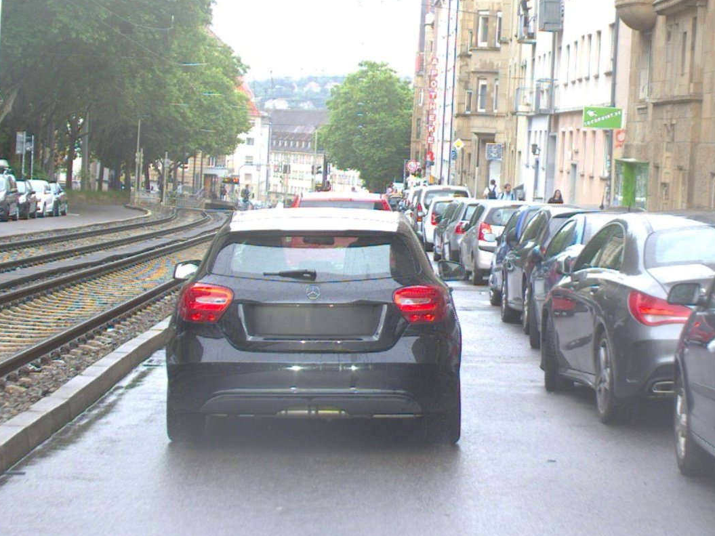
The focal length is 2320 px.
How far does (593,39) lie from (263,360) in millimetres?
59122

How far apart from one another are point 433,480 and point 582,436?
2060 millimetres

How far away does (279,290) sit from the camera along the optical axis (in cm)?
1323

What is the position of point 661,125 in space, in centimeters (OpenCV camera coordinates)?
(700, -327, 5325)

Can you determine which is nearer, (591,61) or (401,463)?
(401,463)

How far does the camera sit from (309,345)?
1322cm

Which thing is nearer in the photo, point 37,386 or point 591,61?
point 37,386

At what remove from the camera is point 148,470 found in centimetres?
1300

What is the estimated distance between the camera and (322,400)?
43.2 ft

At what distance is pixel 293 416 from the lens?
43.1 feet

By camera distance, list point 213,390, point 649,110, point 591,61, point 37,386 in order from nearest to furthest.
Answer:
point 213,390, point 37,386, point 649,110, point 591,61

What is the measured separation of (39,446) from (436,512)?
278cm

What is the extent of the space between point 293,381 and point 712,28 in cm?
3419

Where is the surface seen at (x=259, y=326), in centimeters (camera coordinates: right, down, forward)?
(-56, 33, 1324)

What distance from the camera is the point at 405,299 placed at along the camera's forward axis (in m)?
13.2

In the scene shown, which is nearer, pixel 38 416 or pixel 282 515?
pixel 282 515

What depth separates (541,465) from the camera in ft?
42.5

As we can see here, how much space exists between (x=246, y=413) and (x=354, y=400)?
0.62m

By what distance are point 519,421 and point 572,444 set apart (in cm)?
149

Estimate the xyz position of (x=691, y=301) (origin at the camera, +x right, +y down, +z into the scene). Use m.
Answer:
(1.73, 0.17, 12.00)

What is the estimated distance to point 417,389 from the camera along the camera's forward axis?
13.1 m

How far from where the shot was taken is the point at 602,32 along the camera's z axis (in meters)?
69.2

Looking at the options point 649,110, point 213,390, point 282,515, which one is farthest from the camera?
point 649,110
